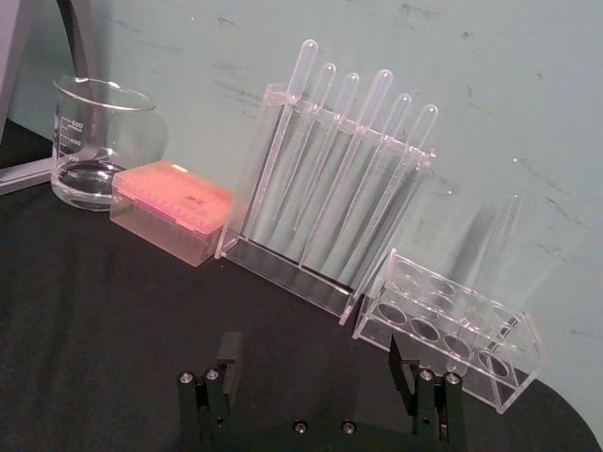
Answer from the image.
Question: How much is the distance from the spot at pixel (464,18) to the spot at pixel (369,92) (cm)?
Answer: 9.7

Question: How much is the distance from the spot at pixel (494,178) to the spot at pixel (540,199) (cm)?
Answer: 4.5

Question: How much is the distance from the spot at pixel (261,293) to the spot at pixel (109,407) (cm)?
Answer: 17.2

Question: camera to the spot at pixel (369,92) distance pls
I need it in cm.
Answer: 34.9

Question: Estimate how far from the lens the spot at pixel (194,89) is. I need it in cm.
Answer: 41.4

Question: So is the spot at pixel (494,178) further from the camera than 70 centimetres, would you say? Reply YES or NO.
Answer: NO

